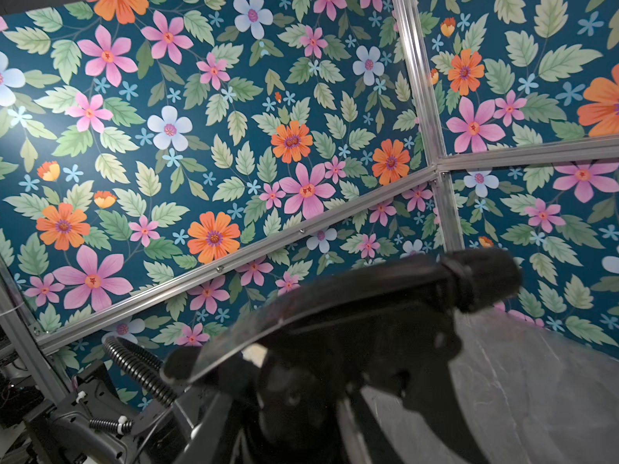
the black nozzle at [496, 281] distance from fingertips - 7.8 centimetres.
